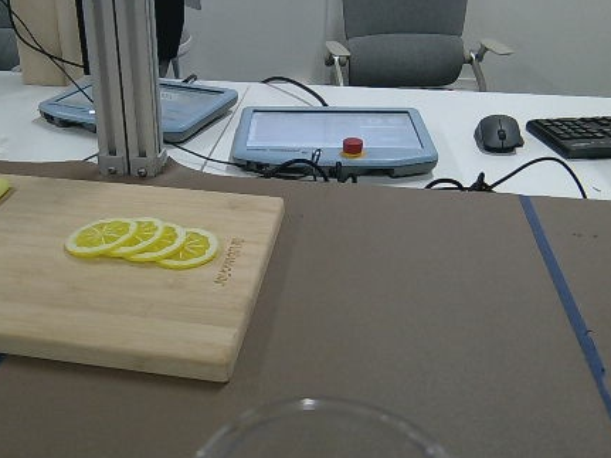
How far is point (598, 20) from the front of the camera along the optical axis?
239.5 centimetres

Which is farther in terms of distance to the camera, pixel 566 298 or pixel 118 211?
pixel 118 211

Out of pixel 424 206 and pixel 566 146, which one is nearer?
pixel 424 206

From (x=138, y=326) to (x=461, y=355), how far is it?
22.0 centimetres

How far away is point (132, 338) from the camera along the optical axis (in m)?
0.427

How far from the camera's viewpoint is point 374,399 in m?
0.416

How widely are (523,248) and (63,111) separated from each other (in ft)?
2.649

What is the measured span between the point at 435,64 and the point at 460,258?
1.815m

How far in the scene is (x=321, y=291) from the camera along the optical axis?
516 mm

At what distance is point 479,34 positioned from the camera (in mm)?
2442

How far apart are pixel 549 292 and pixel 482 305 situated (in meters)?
0.060

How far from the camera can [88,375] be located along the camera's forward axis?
420 millimetres

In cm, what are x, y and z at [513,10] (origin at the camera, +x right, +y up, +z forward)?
(74.8, 78.7, 239.6)

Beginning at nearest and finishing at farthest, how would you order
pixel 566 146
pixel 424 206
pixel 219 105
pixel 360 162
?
pixel 424 206 → pixel 360 162 → pixel 566 146 → pixel 219 105

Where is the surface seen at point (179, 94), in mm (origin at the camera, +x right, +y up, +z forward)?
(-227, 243, 1163)

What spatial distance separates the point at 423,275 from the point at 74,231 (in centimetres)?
29.0

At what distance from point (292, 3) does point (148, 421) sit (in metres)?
2.250

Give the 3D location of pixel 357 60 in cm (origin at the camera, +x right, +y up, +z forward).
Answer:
(17.6, 57.0, 221.6)

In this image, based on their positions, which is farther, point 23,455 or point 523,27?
point 523,27

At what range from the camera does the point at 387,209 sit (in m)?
0.640

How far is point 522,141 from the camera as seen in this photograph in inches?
41.53

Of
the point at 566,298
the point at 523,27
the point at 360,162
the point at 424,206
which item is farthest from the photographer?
the point at 523,27

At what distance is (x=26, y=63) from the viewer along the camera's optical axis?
1279mm
